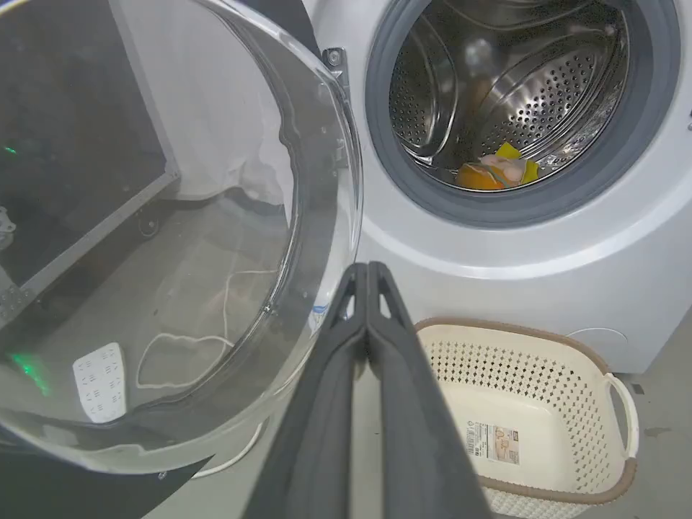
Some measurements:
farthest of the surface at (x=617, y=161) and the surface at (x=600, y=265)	The surface at (x=600, y=265).
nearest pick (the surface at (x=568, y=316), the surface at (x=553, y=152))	The surface at (x=568, y=316).
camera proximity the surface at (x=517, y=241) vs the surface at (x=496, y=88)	The surface at (x=517, y=241).
